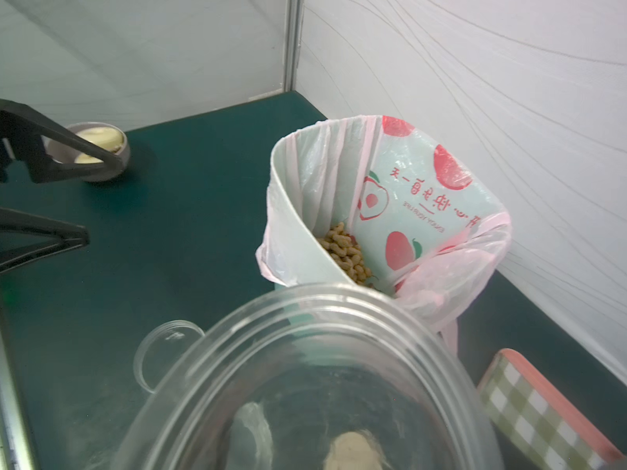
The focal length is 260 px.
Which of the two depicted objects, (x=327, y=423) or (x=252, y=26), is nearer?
(x=327, y=423)

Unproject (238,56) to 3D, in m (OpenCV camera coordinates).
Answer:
(-0.198, -0.445, 0.703)

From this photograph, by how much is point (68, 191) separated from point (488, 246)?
2.248 feet

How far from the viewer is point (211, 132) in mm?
682

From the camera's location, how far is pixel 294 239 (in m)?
0.230

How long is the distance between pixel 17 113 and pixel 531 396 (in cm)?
70.0

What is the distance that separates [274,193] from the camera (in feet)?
0.807

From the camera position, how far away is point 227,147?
26.01 inches

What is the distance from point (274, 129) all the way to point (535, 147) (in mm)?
595

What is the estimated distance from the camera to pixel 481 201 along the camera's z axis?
0.283 meters

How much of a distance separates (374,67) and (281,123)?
0.945 ft

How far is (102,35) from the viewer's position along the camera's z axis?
0.521m

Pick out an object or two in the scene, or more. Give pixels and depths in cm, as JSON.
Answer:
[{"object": "moldy peanuts", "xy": [345, 254], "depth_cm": 40.9}]

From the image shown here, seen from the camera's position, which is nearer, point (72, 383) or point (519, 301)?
point (72, 383)

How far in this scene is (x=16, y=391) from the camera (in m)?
0.338

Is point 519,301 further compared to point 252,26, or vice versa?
point 252,26

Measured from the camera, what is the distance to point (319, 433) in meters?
0.111

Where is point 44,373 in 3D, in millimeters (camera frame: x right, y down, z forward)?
(-337, 161, 352)
